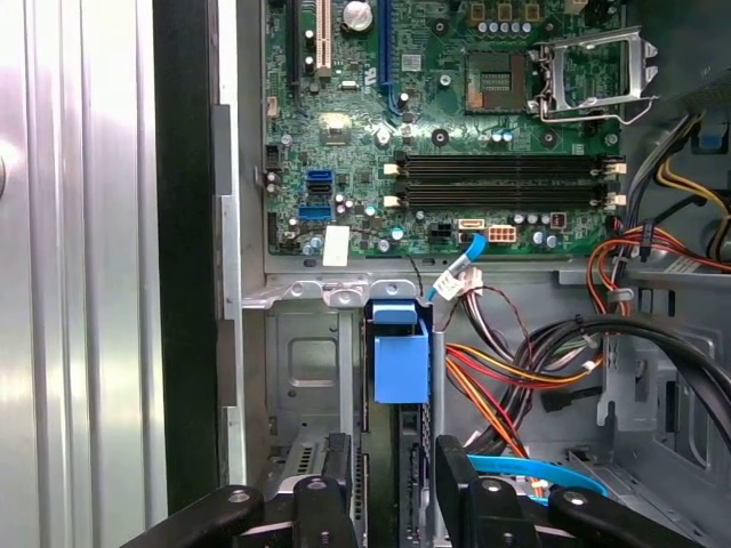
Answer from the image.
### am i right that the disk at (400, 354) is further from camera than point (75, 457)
No.

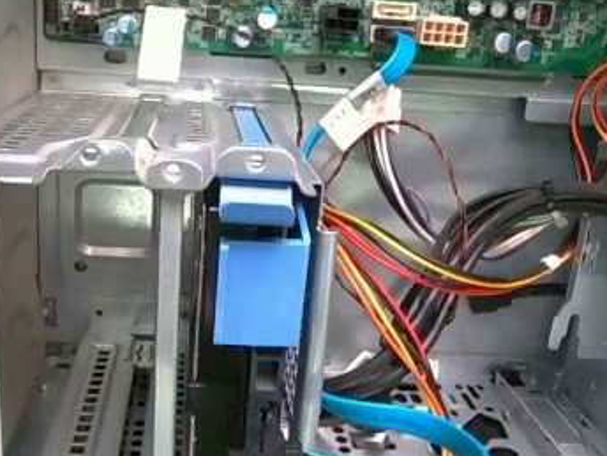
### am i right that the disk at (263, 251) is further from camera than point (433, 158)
No.

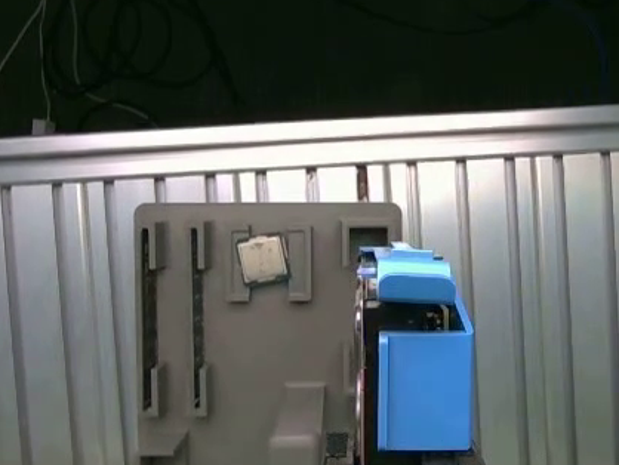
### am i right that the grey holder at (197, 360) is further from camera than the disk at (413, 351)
Yes.

